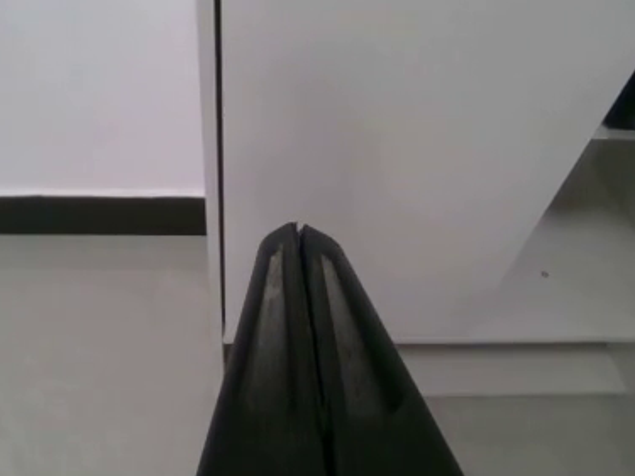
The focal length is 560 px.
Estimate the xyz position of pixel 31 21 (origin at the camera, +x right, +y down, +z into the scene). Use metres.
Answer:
(-0.304, -0.231, 0.563)

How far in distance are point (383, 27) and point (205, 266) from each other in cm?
52.2

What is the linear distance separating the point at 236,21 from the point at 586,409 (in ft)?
2.223

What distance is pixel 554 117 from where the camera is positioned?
1.254ft

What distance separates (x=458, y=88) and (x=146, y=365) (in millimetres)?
506

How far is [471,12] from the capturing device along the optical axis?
32.1 centimetres

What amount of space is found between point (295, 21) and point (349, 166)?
0.114 metres

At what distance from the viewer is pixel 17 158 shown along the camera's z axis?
2.237ft

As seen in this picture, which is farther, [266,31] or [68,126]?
[68,126]

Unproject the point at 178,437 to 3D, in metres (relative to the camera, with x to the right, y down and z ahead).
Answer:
(-0.165, 0.236, 0.625)

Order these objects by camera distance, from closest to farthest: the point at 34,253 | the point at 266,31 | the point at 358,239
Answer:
the point at 266,31 → the point at 358,239 → the point at 34,253

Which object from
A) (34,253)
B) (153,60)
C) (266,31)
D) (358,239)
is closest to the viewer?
(266,31)

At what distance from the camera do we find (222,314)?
1.674ft

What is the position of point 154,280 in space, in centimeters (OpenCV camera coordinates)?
(-22.9, 5.9, 75.0)

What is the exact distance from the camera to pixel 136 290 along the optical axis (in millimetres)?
735

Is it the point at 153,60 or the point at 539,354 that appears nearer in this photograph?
the point at 153,60

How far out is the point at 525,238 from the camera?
0.476 m

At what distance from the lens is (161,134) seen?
684mm

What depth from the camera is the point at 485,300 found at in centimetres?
54.3

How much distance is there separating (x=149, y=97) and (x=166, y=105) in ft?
0.073

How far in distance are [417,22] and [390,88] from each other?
0.042 metres

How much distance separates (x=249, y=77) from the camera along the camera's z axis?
0.329 meters

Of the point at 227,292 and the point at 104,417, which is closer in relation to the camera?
the point at 227,292
